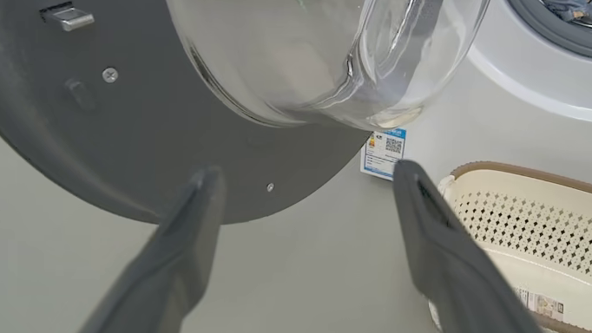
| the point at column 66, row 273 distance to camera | 0.651 metres |
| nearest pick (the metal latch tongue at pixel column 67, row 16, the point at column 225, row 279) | the metal latch tongue at pixel column 67, row 16 |
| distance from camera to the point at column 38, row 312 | 0.607 metres |
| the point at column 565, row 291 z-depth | 0.572 metres |
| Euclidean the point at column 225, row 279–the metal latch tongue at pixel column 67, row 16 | 0.511 metres |
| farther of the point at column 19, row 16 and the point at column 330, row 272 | the point at column 330, row 272 |
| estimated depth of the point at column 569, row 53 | 0.474 metres |
